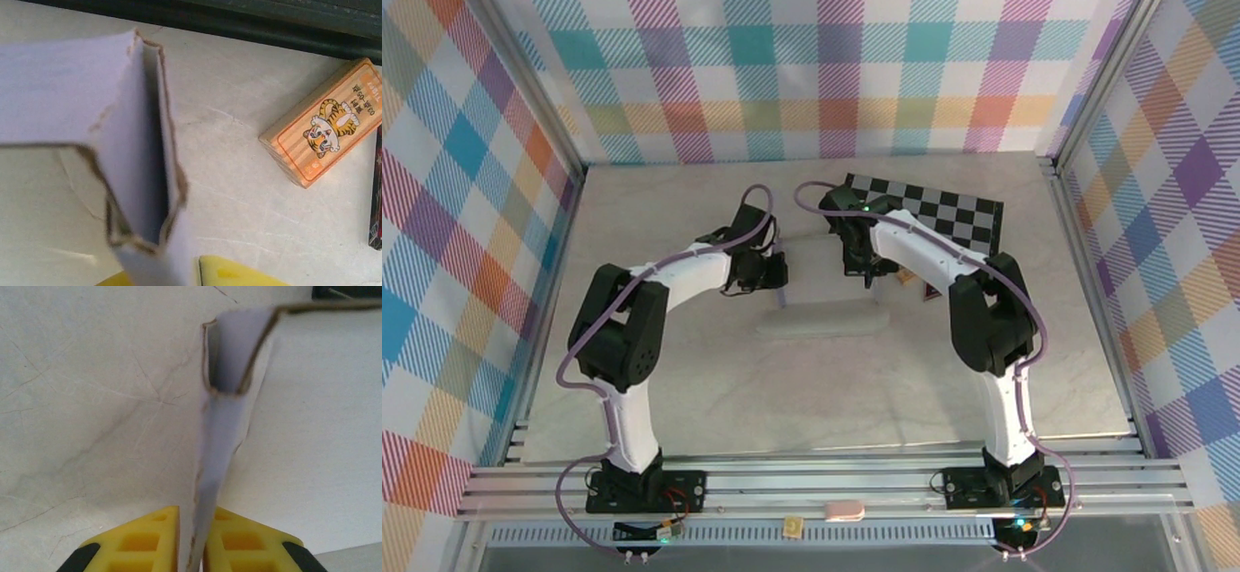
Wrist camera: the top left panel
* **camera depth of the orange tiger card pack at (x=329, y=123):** 0.157 meters
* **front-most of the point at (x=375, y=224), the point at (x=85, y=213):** the point at (x=85, y=213)
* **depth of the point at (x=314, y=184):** 0.175 meters
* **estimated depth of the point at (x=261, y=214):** 0.171 meters
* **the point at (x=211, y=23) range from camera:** 0.152 meters
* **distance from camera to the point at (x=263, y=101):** 0.166 meters
